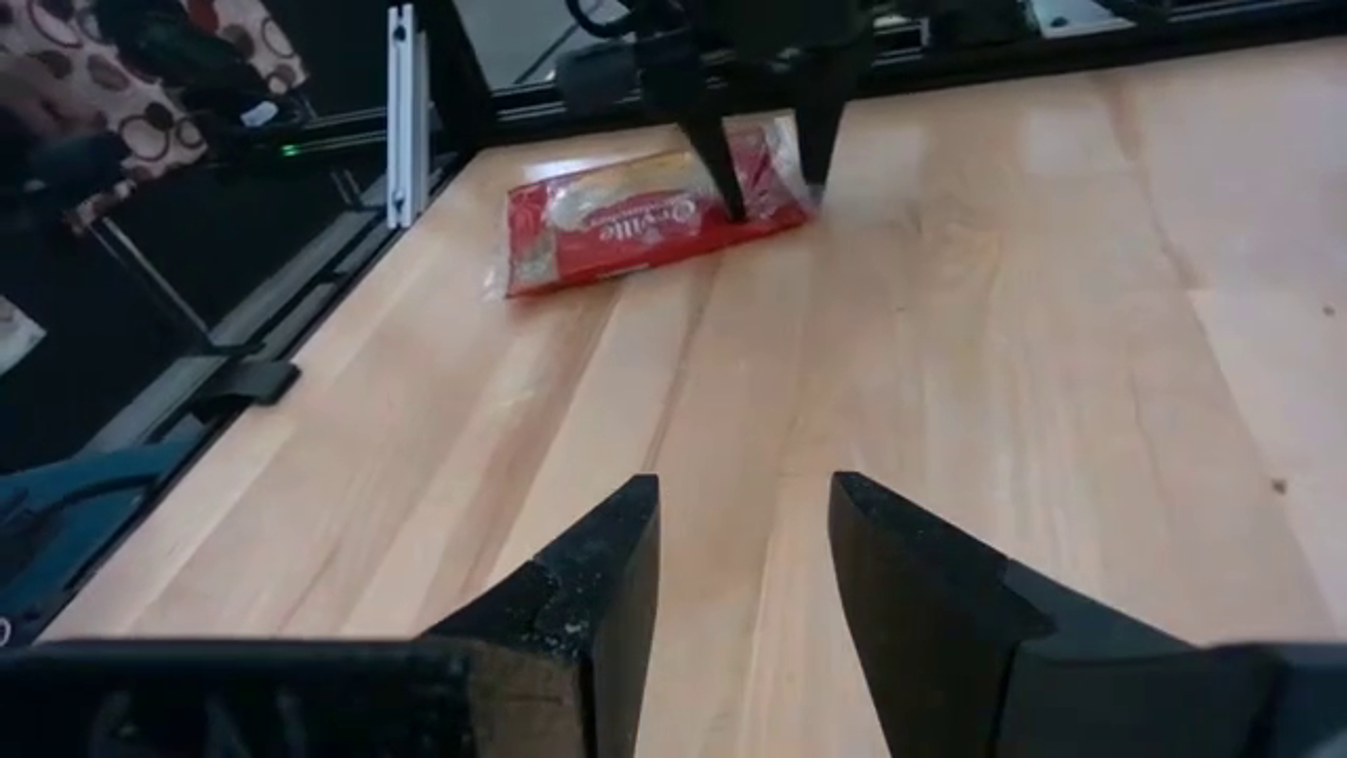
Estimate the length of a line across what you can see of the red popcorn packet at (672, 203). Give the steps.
Actual size: about 16.5 cm
Edges: (508, 247), (797, 170)
Size in the image = sqrt((797 - 508)^2 + (247 - 170)^2) = 299 px
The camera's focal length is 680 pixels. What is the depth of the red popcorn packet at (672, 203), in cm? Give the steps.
Depth = focal length * actual size / size in the image = 680 * 16.5 / 299 = 37.5 cm
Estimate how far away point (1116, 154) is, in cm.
32.2
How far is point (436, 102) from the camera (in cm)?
50.2
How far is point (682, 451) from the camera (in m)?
0.25
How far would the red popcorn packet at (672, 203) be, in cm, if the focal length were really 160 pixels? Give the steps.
Depth = focal length * actual size / size in the image = 160 * 16.5 / 299 = 8.8 cm
